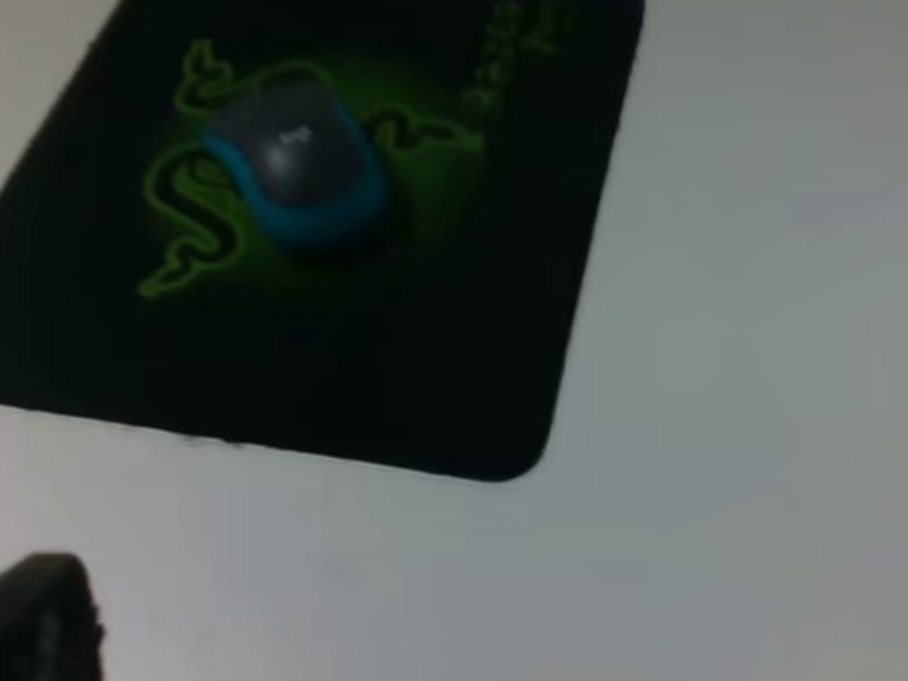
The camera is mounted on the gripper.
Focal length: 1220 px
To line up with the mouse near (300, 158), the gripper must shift left.
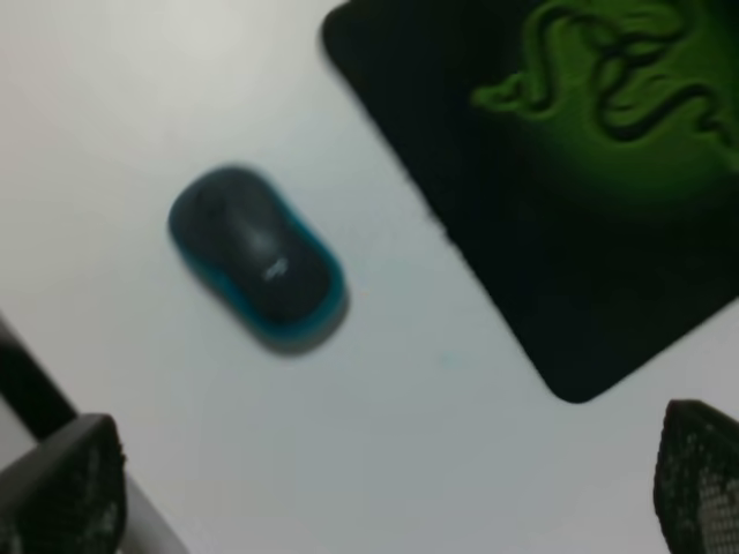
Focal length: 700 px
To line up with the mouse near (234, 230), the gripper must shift left.
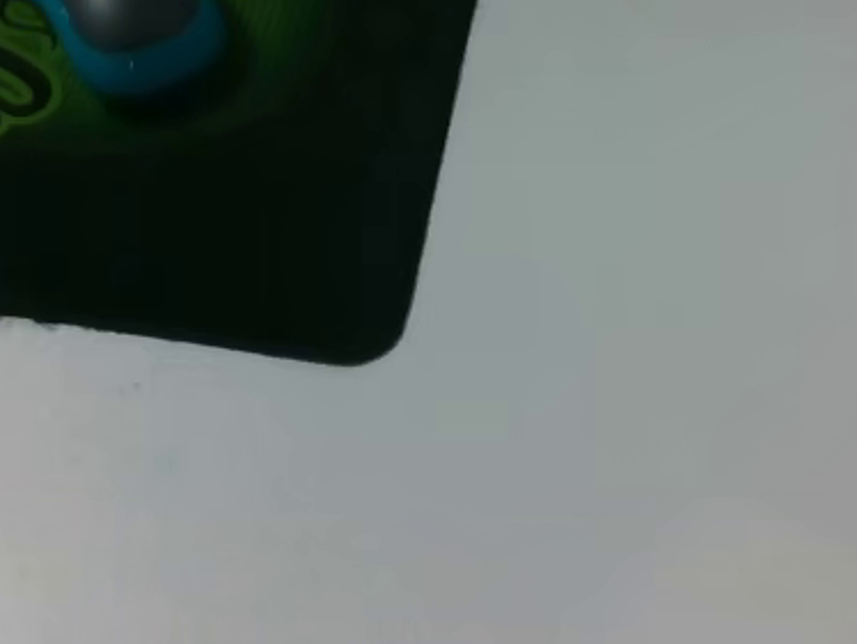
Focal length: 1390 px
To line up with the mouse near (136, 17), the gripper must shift left.
